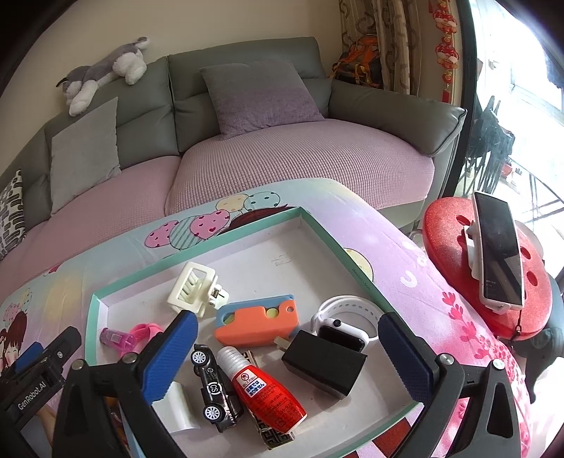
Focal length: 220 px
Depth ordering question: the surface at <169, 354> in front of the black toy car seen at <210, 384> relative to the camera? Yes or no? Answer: yes
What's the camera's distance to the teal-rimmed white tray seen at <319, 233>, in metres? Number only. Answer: 0.234
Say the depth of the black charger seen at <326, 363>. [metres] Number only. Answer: 0.121
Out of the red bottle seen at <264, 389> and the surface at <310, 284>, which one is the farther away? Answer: surface at <310, 284>
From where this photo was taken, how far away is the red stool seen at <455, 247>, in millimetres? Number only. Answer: 235
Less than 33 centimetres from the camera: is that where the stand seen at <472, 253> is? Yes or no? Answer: yes
